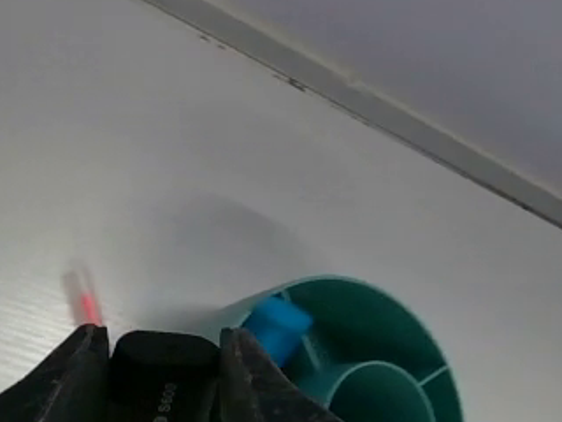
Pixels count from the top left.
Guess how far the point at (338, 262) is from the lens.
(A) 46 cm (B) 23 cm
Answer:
(A) 46 cm
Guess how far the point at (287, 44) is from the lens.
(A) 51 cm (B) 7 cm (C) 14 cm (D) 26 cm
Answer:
(A) 51 cm
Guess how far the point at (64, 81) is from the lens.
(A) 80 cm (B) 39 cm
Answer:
(B) 39 cm
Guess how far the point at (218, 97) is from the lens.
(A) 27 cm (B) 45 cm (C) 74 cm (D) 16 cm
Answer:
(B) 45 cm
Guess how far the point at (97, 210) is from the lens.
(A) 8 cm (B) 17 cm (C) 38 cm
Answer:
(C) 38 cm
